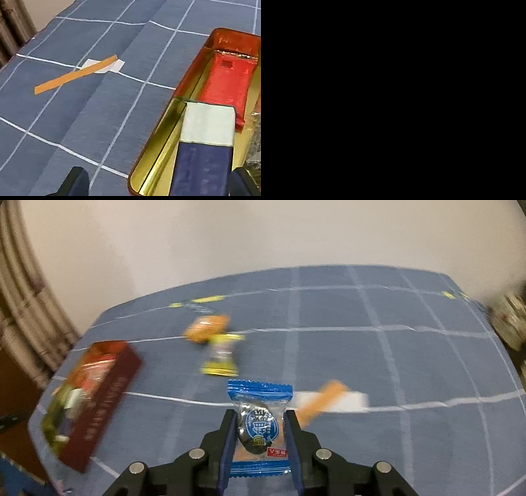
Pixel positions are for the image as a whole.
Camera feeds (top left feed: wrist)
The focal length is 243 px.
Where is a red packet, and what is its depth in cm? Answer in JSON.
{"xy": [229, 86], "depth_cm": 28.0}
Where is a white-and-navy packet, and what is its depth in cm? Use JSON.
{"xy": [204, 155], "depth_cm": 22.4}
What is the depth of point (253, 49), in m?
0.302
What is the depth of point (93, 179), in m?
0.241
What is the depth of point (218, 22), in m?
0.391
